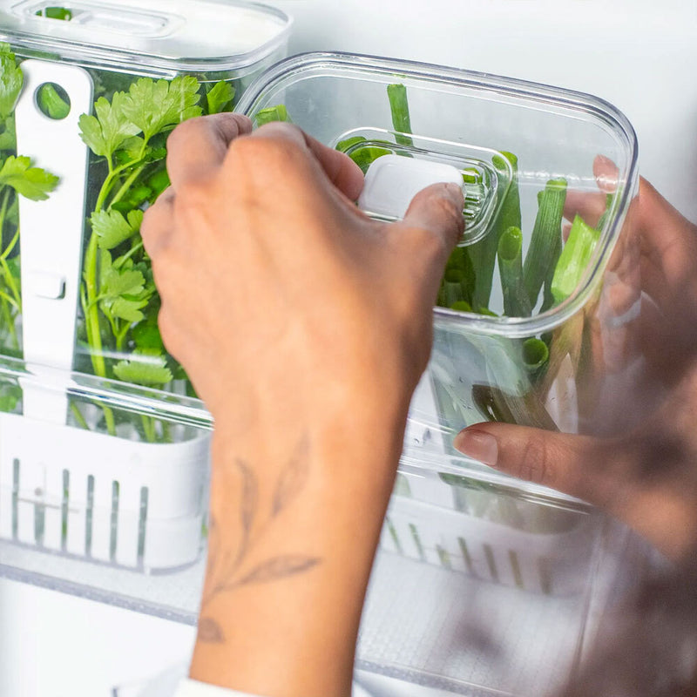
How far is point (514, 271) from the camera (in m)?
0.67
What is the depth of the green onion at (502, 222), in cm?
67.9
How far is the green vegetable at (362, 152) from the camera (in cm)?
69.9
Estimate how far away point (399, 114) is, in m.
0.70
